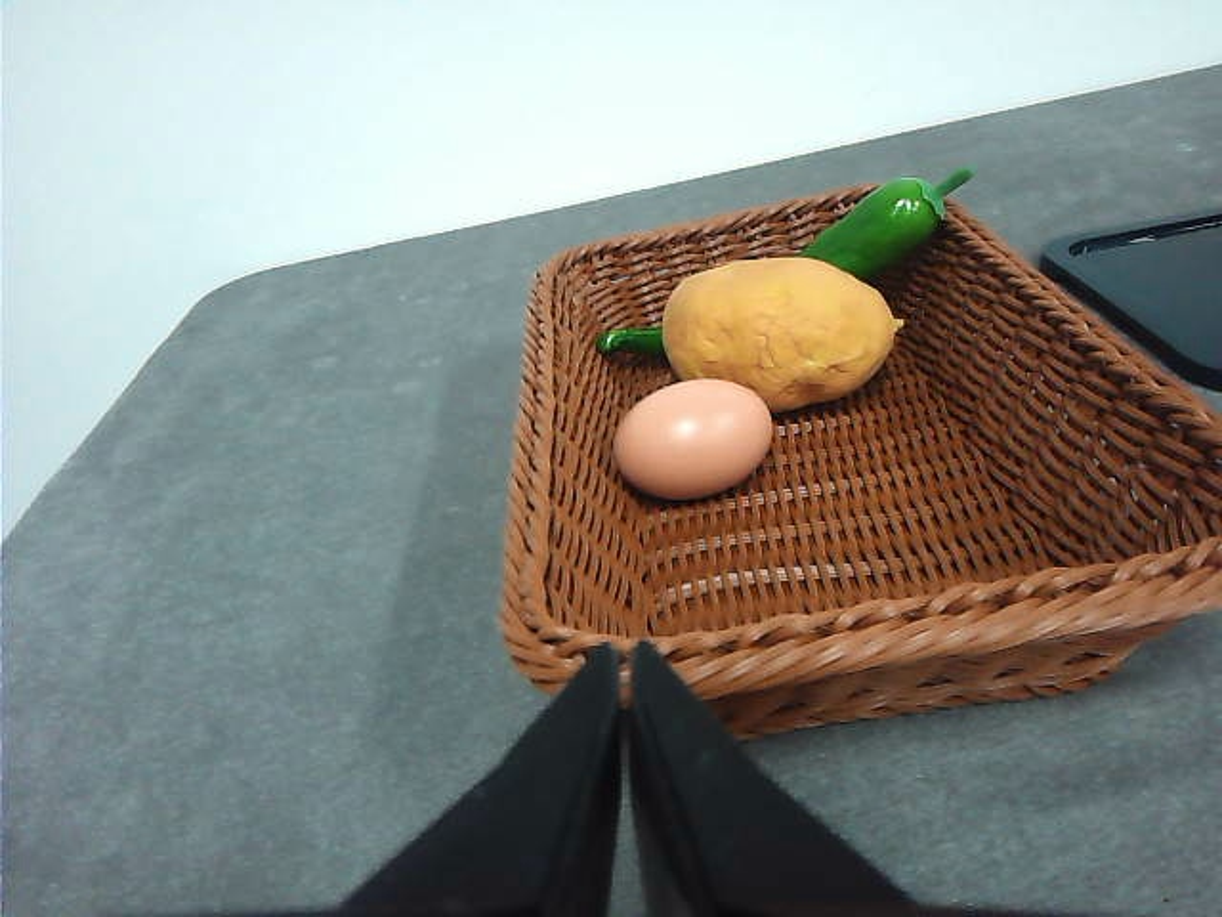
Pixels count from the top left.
Judging by the image, how wide do you think the pinkish egg located at column 694, row 436 is? Answer in cm. A rough figure will do. Reply in plain English.

The estimated width of the pinkish egg located at column 694, row 436 is 6 centimetres.

Of the green pepper located at column 873, row 224 and the pinkish egg located at column 694, row 436, which has the smaller depth? Reply in plain English.

Weighing the green pepper located at column 873, row 224 against the pinkish egg located at column 694, row 436 for camera distance, the nearer is the pinkish egg.

